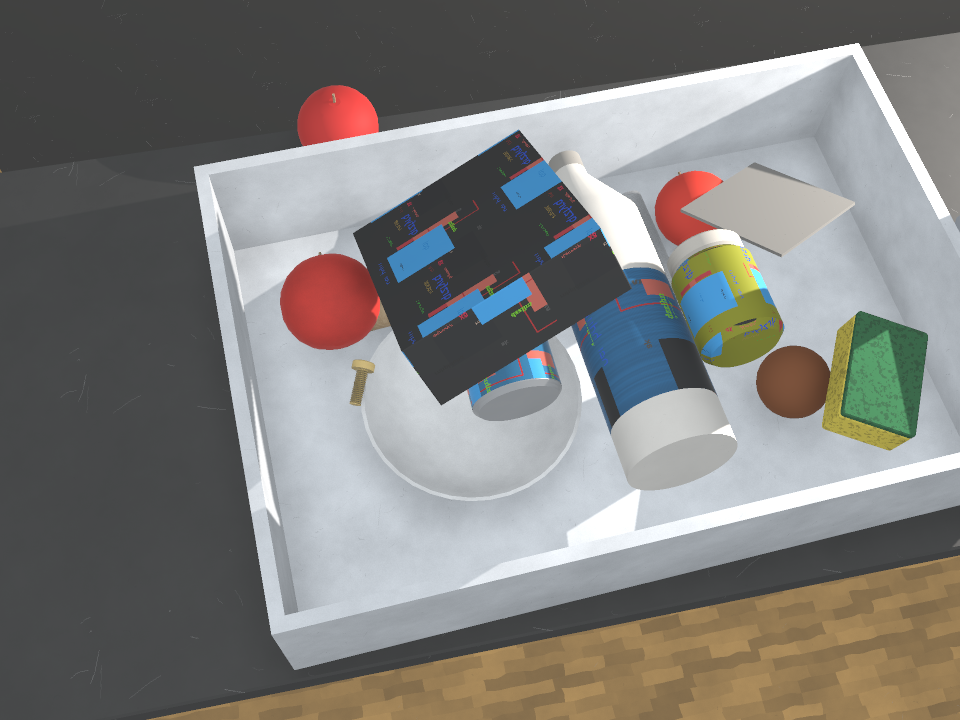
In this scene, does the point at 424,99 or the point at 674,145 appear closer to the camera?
the point at 674,145

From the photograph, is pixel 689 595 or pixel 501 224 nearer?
pixel 501 224

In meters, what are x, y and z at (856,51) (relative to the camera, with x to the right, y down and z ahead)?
(0.339, -0.278, 0.984)

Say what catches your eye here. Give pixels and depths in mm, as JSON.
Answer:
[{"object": "bottle", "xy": [645, 354], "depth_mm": 833}, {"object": "jar", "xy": [724, 299], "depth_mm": 833}]

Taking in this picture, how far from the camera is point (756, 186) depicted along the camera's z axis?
96.6 cm

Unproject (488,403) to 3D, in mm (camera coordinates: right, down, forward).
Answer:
(7, 34, 851)

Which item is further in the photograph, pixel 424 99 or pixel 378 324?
pixel 424 99

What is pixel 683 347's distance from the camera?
84.2cm

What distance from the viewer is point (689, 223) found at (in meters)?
0.97

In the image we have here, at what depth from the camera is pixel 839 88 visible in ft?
3.34

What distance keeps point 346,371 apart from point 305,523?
0.14 meters

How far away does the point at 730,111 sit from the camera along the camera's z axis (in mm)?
1014

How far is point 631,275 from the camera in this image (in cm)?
87.0

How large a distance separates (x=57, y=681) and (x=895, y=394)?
2.270ft

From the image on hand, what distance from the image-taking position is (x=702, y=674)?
1.53m

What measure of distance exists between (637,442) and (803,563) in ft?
0.65

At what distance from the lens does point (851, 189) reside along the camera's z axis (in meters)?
1.04

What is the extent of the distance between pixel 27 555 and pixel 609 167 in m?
0.62
